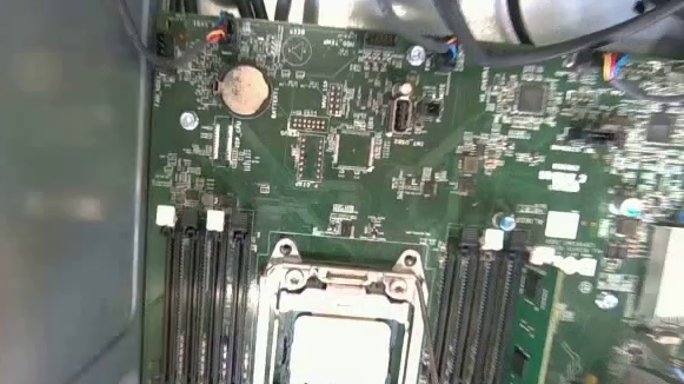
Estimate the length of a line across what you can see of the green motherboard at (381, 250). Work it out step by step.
Physical span ≈ 22.8 cm
Edge pixels: (148, 243), (645, 259)
Span in the image = √((645 - 148)² + (259 - 243)²) = 497 px
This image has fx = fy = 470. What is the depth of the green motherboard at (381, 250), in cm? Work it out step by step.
Depth = focal length · physical span / span in the image = 470 · 22.8 / 497 = 21.6 cm
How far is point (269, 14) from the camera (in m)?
0.210
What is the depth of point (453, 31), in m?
0.161
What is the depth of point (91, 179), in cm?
15.8
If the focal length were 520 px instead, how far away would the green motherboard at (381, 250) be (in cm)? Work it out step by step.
Depth = focal length · physical span / span in the image = 520 · 22.8 / 497 = 23.9 cm
